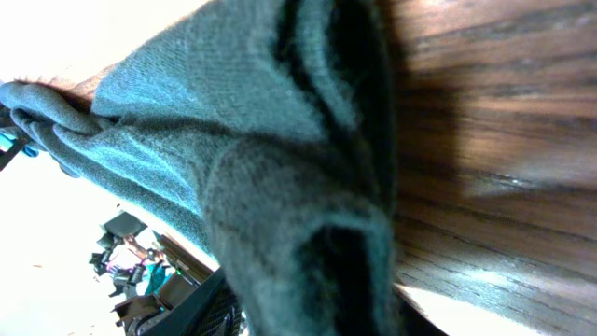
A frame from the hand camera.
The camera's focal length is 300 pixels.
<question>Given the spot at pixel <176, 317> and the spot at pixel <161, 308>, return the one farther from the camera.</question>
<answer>the spot at pixel <161, 308></answer>
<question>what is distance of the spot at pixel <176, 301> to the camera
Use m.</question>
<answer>roughly 0.565 m</answer>
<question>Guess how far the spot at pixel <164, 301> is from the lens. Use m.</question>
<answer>roughly 0.562 m</answer>
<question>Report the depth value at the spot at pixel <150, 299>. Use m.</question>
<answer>roughly 0.561 m</answer>
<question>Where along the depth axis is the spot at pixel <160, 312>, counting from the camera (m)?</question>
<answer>roughly 0.545 m</answer>
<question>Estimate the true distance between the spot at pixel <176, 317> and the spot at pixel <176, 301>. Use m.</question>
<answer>roughly 0.587 m</answer>
